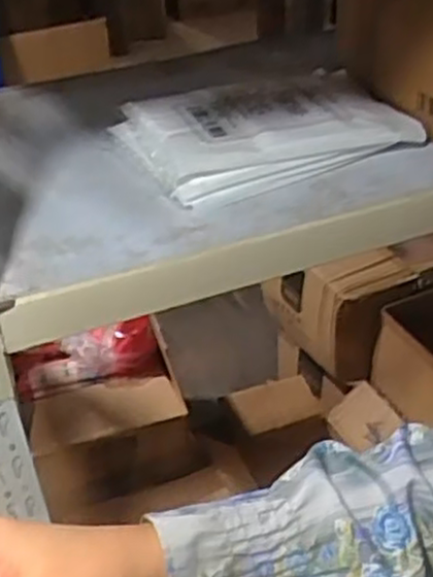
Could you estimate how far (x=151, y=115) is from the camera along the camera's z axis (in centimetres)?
89.7

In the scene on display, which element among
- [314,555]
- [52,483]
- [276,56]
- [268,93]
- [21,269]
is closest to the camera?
[314,555]

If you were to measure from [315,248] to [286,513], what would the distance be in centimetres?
42.0

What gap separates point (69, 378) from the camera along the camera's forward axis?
5.050 ft

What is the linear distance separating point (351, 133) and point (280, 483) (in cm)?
53.8

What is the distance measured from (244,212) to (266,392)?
96.6 centimetres

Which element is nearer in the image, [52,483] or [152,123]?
[152,123]

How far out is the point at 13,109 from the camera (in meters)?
1.039

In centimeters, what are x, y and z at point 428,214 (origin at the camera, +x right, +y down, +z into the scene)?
(21.9, -7.5, 81.1)

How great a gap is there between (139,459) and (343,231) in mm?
794

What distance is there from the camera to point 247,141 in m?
0.834

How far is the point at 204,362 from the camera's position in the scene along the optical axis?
2.159 metres

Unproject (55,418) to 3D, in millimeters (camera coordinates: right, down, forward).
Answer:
(-293, 238, 1393)

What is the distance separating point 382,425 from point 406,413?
2.50 inches

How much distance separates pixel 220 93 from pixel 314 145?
6.48 inches

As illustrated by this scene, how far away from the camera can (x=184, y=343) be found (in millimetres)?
2085

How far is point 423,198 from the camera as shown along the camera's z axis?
2.625 ft

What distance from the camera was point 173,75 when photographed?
1096mm

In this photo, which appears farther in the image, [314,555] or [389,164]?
[389,164]

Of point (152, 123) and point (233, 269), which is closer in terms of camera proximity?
point (233, 269)

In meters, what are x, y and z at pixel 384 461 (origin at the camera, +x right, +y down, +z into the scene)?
(0.091, 0.094, 0.415)

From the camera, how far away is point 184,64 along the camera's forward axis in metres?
1.108

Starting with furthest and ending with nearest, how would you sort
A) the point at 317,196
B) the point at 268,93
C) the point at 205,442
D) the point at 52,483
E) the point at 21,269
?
the point at 205,442, the point at 52,483, the point at 268,93, the point at 317,196, the point at 21,269
